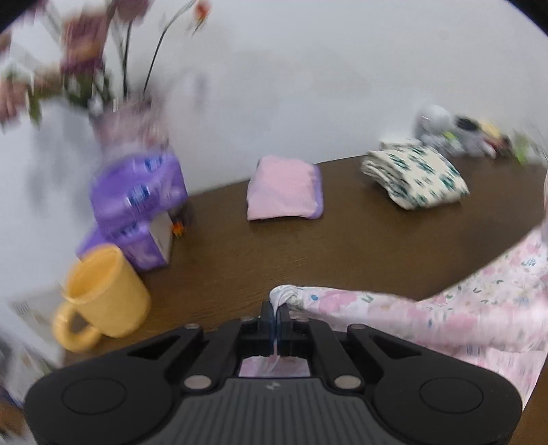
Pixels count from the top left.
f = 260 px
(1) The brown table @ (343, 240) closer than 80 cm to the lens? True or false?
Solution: true
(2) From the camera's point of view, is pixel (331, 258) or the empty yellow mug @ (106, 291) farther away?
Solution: pixel (331, 258)
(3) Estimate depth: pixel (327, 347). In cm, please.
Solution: ~7.7 cm
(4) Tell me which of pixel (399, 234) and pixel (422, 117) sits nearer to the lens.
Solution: pixel (399, 234)
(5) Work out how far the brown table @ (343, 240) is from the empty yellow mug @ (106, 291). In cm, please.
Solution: ~29.9 cm
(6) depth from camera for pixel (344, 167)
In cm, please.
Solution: ~48.4 cm
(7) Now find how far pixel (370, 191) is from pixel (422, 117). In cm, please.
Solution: ~33.0 cm
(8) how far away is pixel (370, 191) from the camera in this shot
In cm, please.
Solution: ~40.8 cm
